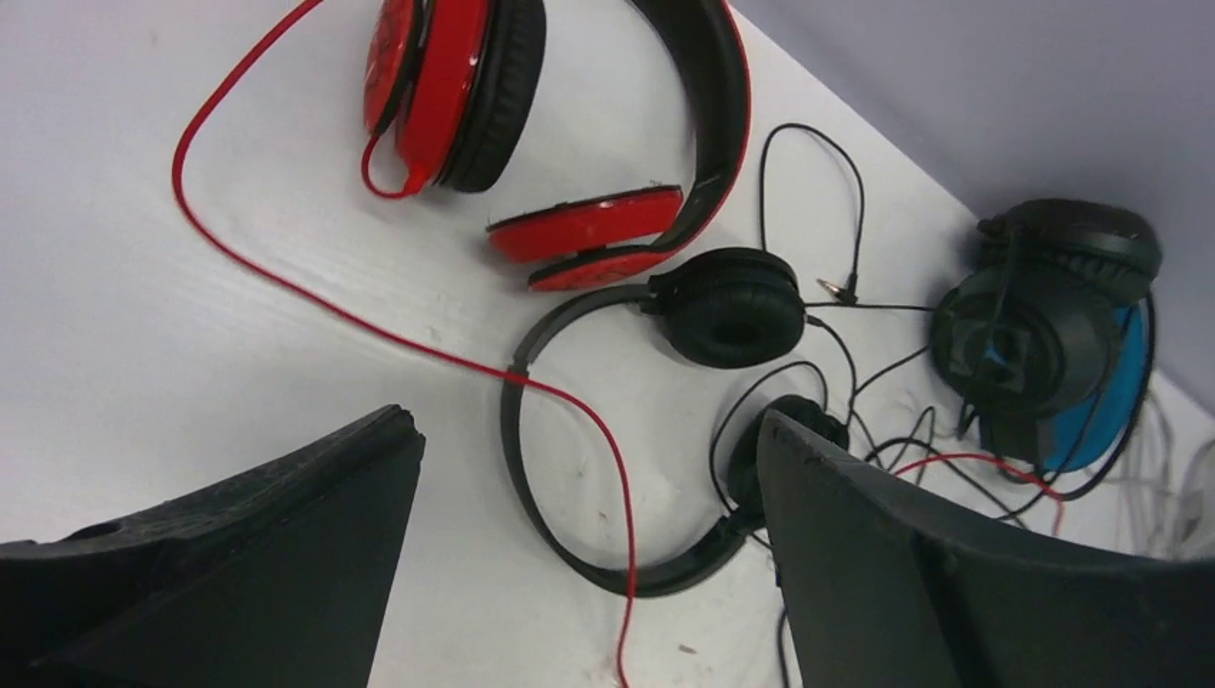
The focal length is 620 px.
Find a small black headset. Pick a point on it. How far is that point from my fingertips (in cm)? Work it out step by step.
Where the fingertips would meet: at (582, 422), depth ≈ 14.9 cm
Small black headset: at (1026, 328), depth ≈ 36.6 cm
Ahead = object depth - fingertip depth = 36.6 - 14.9 = 21.7 cm
Right of the fingertips ≈ 25.7 cm
Down from the fingertips ≈ -3.0 cm
Distance = √(ahead² + right² + down²) = √(21.7² + 25.7² + (-3.0)²) = 33.8 cm
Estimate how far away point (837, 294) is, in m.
0.40
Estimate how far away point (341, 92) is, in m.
0.27
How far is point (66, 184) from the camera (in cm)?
23.1
